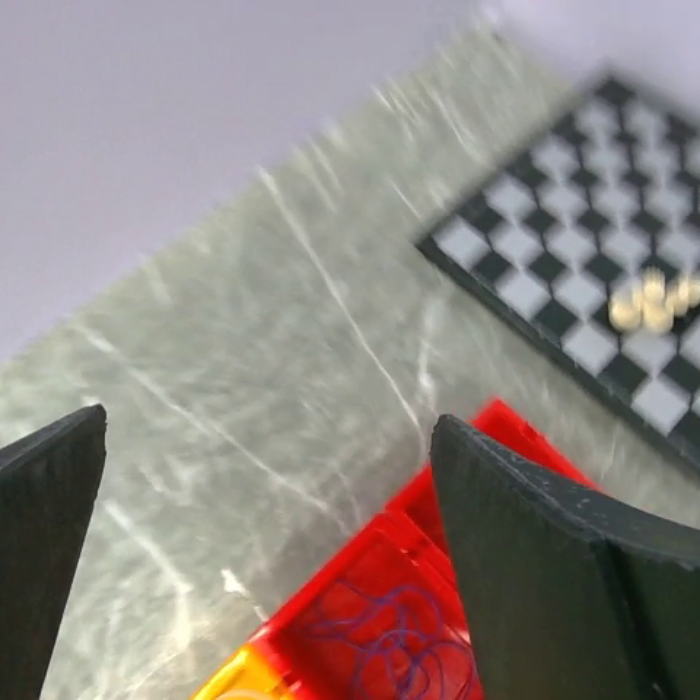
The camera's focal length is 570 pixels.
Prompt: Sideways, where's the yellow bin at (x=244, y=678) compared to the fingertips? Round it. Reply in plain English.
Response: I need to move sideways to line up with the yellow bin, and the move is 2 cm left.

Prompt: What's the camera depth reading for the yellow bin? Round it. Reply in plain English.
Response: Looking through the camera, the yellow bin is about 36 cm away.

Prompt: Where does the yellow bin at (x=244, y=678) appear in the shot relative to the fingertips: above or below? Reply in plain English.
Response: In the shot, the yellow bin at (x=244, y=678) is below the fingertips.

